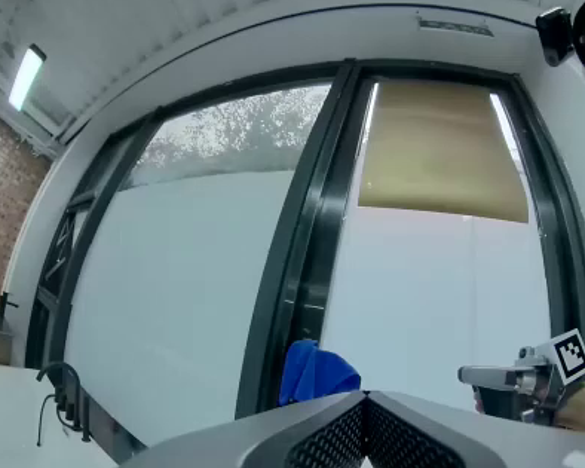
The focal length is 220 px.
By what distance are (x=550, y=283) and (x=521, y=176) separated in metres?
0.422

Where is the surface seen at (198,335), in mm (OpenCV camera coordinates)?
(-321, 309, 693)

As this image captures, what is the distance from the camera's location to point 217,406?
555mm

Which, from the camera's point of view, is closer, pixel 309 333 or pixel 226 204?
pixel 309 333

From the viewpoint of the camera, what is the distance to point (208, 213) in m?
0.955

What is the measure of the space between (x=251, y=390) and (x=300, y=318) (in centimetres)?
22.6

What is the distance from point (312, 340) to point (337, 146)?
0.691 metres

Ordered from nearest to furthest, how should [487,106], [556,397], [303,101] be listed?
[556,397] < [487,106] < [303,101]

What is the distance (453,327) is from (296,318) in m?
0.427

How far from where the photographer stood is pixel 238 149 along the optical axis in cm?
111.1

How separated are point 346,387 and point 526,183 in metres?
0.912

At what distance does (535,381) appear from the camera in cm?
13.3

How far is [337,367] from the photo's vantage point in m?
0.454

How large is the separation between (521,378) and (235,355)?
0.679 metres

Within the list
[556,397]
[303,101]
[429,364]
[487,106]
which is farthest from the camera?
[303,101]

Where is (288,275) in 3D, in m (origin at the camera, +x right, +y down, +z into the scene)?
(-0.012, 0.112, 0.617)

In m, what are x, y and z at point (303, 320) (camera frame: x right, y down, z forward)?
(0.023, 0.230, 0.581)

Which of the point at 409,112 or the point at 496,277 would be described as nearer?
the point at 496,277

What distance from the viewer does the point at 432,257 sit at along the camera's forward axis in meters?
0.542

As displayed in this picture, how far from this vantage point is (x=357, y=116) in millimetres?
921

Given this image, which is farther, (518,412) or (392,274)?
(392,274)

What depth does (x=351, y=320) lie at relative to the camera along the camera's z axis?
0.542m

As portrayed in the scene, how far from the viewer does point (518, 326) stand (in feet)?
1.169
